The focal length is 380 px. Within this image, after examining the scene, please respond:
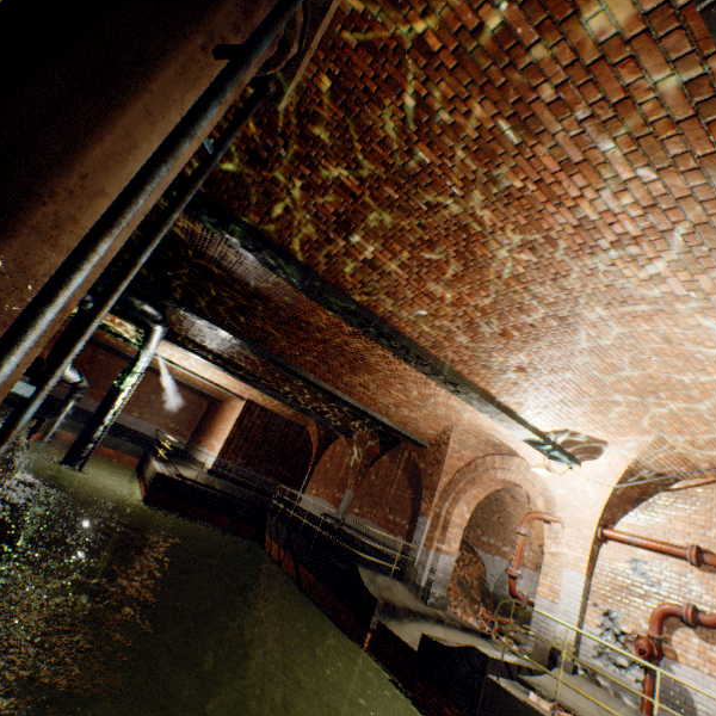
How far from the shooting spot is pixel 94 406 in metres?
24.6

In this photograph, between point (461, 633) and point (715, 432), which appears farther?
point (461, 633)

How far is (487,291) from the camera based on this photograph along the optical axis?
5.01m

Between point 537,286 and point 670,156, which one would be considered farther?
point 537,286

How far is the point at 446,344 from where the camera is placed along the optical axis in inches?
246

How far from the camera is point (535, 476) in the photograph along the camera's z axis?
10.3 m

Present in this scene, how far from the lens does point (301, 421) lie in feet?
67.4

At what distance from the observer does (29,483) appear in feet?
68.4

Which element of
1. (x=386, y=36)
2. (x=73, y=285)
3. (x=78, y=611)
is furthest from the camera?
(x=78, y=611)

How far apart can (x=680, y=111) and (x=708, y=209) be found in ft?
2.89

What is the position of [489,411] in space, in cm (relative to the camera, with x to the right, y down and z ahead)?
(261, 105, 754)

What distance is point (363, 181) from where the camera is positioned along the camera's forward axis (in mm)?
4153

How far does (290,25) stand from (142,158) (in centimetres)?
168

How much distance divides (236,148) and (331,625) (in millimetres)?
11580

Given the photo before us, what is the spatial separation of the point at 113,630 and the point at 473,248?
16555 millimetres

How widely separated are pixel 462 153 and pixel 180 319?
10991mm

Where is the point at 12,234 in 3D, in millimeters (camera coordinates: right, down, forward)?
(-1469, -527, 1630)

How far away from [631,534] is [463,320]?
6.36 meters

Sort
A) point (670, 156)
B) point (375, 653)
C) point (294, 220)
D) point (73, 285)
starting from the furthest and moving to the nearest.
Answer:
point (375, 653) → point (294, 220) → point (670, 156) → point (73, 285)

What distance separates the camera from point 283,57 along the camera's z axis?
9.88 ft

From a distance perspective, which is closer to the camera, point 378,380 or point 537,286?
point 537,286

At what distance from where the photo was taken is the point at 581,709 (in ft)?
21.4

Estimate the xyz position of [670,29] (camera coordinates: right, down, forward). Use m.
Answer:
(1.66, -1.75, 2.00)
